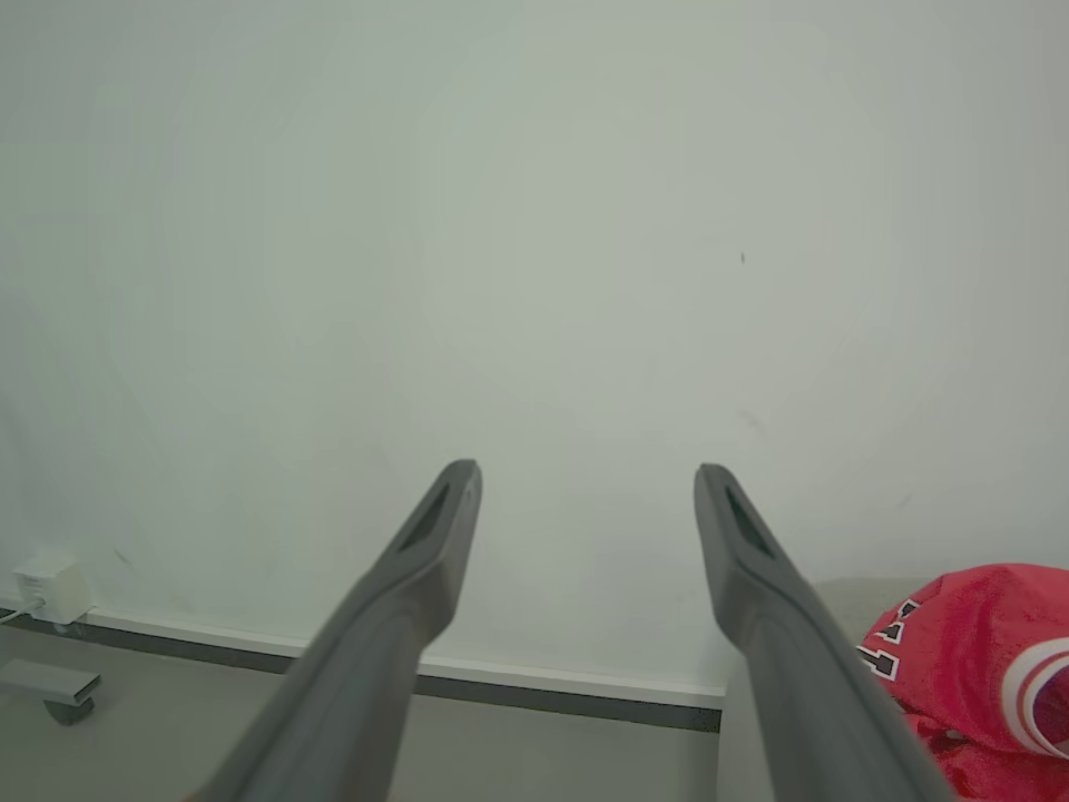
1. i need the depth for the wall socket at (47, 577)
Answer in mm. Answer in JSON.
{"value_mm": 794}
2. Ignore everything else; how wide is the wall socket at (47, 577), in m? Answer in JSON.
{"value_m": 0.10}
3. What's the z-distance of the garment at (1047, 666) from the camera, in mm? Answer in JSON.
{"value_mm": 228}
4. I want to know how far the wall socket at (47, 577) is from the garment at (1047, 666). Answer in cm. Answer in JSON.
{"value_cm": 119}
